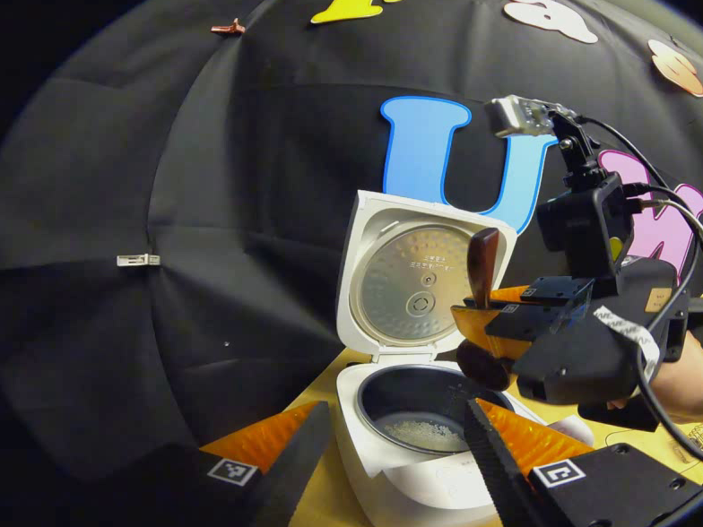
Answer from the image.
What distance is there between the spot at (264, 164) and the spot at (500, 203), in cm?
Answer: 48.0
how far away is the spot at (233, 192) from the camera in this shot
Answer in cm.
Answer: 58.9
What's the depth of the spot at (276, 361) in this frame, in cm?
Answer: 71.0
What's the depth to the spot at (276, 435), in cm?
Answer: 10.3
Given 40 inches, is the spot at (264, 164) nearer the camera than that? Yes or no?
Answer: Yes
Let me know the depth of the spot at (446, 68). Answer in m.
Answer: 0.407
